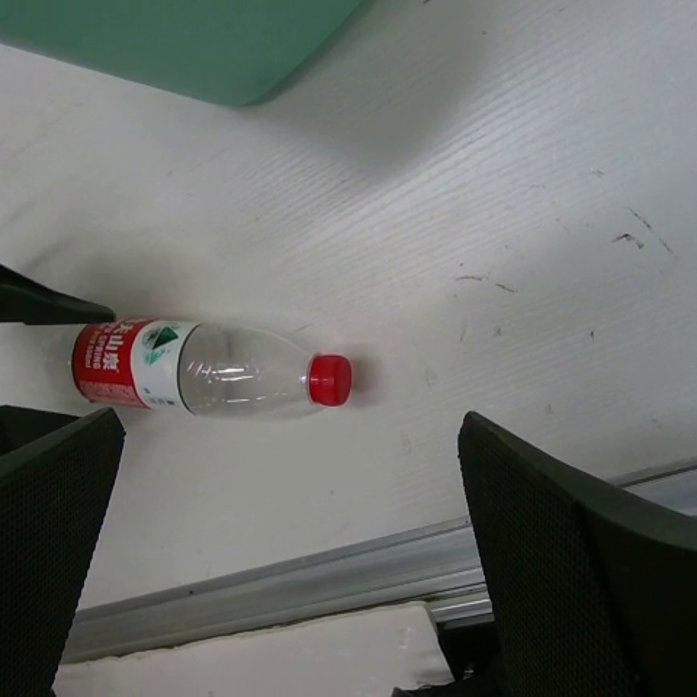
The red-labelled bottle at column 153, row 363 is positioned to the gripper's left.
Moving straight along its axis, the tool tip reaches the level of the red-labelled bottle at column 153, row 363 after 5.8 inches.
